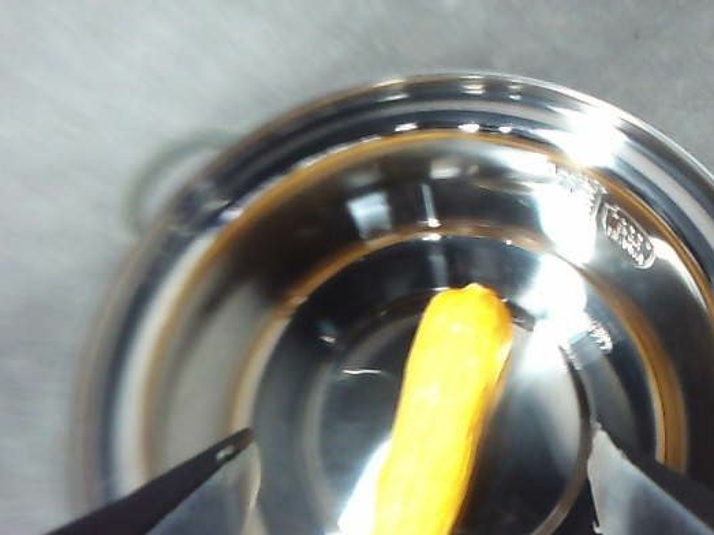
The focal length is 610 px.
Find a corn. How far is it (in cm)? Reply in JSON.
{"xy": [460, 348], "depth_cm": 24.9}
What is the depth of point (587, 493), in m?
0.268
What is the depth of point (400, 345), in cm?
29.9
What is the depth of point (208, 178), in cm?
23.8
